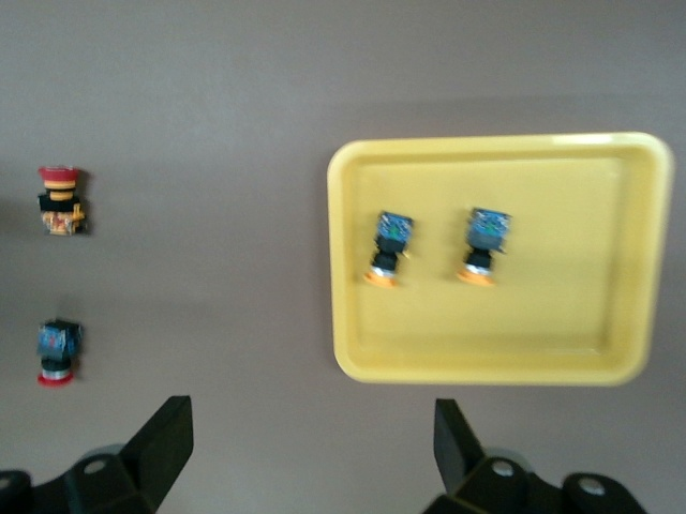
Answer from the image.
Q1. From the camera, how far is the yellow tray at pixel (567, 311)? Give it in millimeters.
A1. approximately 463 millimeters

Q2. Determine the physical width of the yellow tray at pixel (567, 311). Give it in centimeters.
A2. approximately 33.4 centimeters

